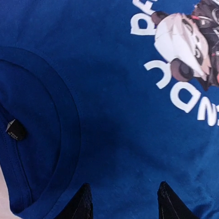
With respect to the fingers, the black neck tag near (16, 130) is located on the left.
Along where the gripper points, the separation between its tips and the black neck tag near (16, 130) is 0.03 m.
